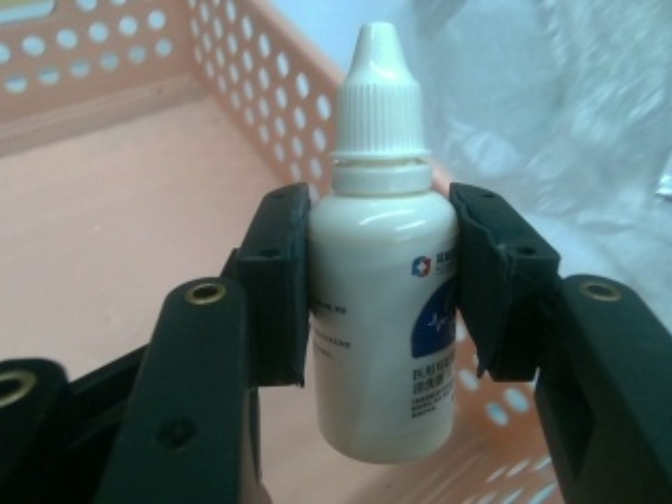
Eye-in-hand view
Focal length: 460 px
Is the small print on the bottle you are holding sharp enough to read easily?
No, the image is soft and slightly blurry, so the small print is hard to read.
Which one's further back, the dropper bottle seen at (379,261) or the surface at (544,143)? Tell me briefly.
It would be the surface at (544,143).
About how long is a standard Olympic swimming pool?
A standard Olympic swimming pool is 50 metres long.
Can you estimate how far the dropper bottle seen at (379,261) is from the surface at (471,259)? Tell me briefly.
About 19mm, straight-line.
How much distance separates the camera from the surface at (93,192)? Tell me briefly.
226mm.
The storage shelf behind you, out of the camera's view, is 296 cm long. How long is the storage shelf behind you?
The storage shelf is 296 cm long.
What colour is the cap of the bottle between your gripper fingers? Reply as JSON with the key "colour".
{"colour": "white"}
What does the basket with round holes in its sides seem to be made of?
Moulded plastic
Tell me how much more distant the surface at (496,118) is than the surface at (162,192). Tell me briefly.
Around 54mm deeper.
